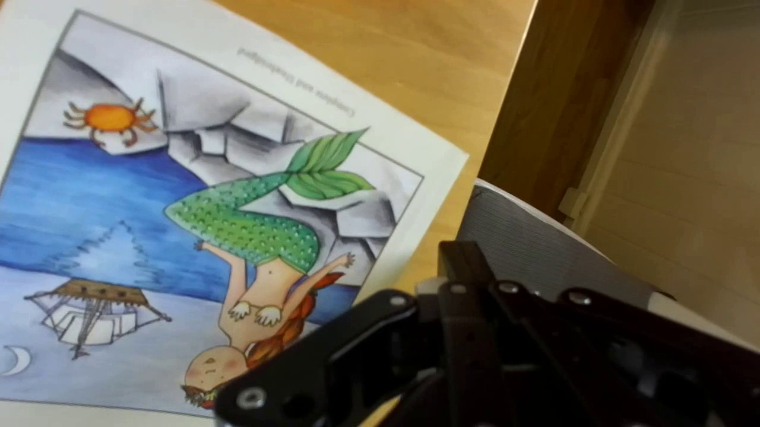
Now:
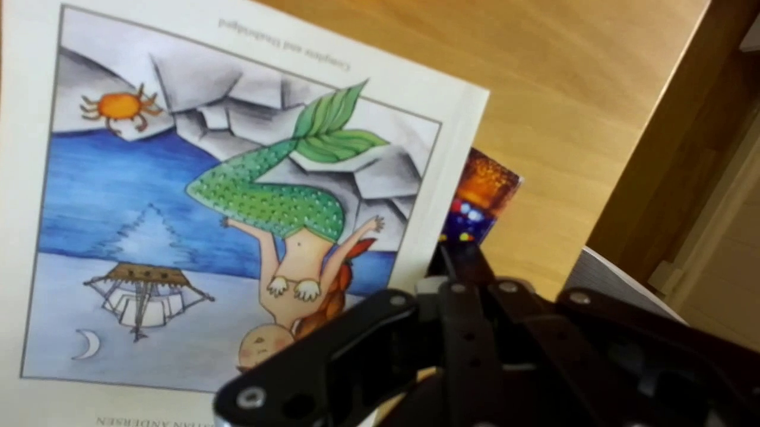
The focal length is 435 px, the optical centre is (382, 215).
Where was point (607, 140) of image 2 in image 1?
[476, 92]
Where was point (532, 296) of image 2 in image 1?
on the gripper
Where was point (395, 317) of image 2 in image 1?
on the gripper
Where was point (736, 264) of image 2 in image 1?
[629, 182]
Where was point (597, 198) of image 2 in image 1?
[475, 151]
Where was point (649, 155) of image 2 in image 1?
[549, 89]
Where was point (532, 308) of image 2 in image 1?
on the gripper
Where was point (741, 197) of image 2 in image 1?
[629, 121]
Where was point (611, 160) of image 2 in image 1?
[483, 111]
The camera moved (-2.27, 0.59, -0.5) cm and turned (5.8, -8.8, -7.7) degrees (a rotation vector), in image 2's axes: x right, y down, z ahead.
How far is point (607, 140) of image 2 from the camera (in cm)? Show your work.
Match in image 1: (476, 92)
Lens distortion: small
Corrected for the turn = (476, 92) rotated by (-5.8, 8.8, 7.7) degrees = (559, 152)
Disparity in x = 559 - 607 = -48 px
Pixels from centre = 559 - 382 = 177 px
Depth = (focal length * move right - pixels from centre * move ahead) / disparity = (435 * (-2.27) - 177 * (-0.5)) / (-48) = (-987.45 - (-88.5)) / (-48) = -898.95 / (-48) = 18.7 cm
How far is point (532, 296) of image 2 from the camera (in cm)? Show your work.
Match in image 1: it moves with the camera, so can't triangulate
Depth ~ 12.4 cm
